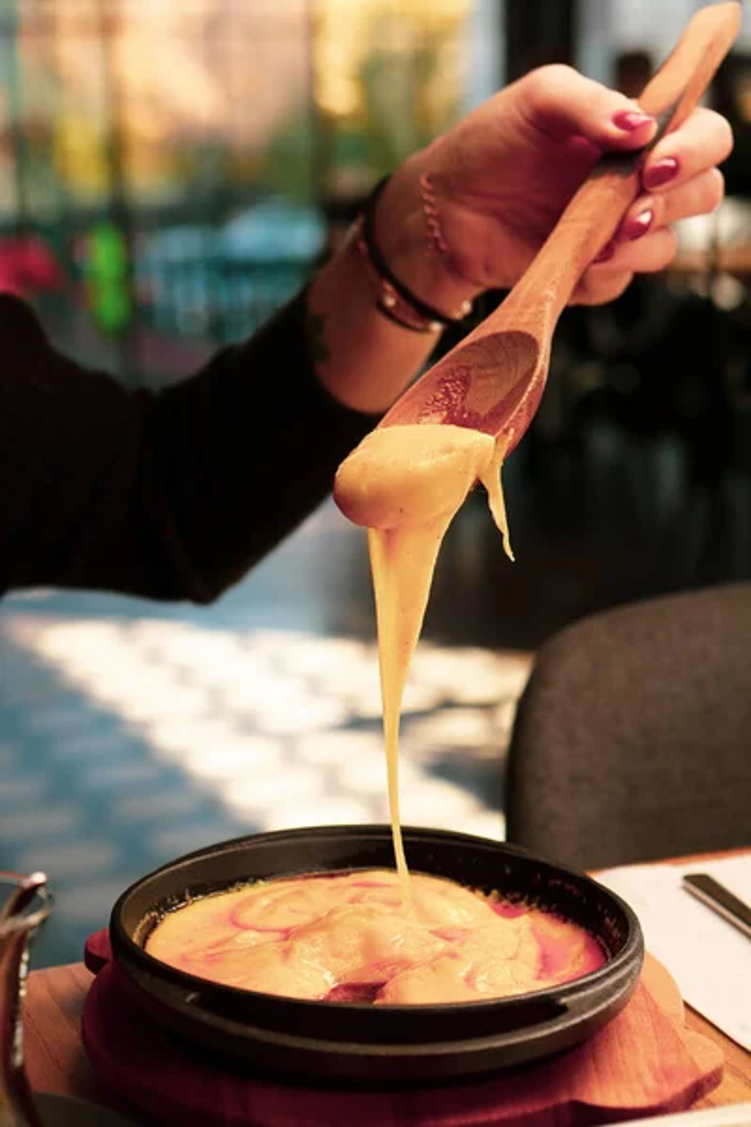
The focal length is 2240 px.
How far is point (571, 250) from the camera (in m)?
0.869
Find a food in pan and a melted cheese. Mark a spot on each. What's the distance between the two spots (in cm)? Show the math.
Food in pan: pixel (372, 941), depth ≈ 70.3 cm
Melted cheese: pixel (410, 543), depth ≈ 76.5 cm
Offset in the image plane ≈ 12.6 cm
Depth offset = 76.5 − 70.3 = 6.2 cm
Straight-line distance = √(offset in the image plane² + depth offset²) = √(12.6² + 6.2²) = 14.0 cm
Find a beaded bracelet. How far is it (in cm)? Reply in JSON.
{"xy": [391, 284], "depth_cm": 103.2}
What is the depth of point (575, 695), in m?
1.011
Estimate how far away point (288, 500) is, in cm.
109.1
